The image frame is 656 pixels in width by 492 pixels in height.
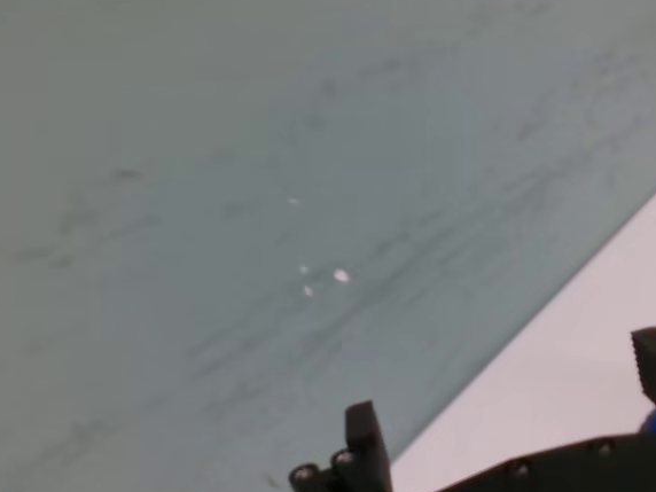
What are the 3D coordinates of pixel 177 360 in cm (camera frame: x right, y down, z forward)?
(-8.1, 6.2, 37.5)

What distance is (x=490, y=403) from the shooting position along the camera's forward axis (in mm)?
457

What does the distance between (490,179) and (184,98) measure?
246 mm

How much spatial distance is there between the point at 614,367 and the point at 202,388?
0.255 m

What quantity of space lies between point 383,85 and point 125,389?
25.5 centimetres

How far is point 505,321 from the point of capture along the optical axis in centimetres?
52.3

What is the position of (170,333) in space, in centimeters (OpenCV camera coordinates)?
(-8.5, 4.7, 37.4)

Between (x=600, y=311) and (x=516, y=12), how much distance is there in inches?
9.52

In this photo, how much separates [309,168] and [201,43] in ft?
0.312

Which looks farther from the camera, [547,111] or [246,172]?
[547,111]

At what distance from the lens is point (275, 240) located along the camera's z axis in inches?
16.29

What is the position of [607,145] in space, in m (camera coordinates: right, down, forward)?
(0.246, -0.089, 0.606)

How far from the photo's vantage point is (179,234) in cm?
38.0

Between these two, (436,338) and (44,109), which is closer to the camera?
(44,109)

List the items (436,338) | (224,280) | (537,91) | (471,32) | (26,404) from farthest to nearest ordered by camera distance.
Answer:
(537,91)
(471,32)
(436,338)
(224,280)
(26,404)

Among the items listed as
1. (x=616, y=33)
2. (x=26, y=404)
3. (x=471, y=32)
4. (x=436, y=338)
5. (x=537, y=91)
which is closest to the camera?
(x=26, y=404)

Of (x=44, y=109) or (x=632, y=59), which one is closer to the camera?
(x=44, y=109)

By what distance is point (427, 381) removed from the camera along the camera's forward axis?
0.475 metres

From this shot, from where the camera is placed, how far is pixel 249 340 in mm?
401

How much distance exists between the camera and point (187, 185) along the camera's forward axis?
1.261ft

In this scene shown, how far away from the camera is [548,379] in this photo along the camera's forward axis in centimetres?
45.1

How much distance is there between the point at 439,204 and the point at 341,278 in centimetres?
10.2

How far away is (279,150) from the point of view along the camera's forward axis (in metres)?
0.419
